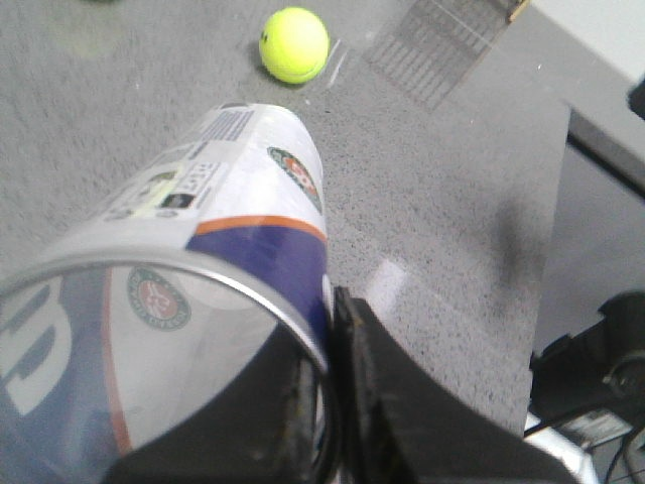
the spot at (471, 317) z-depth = 41 centimetres
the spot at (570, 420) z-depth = 44 centimetres
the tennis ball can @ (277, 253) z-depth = 11 centimetres
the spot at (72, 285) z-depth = 13 centimetres
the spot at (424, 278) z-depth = 41 centimetres
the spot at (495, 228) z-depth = 51 centimetres
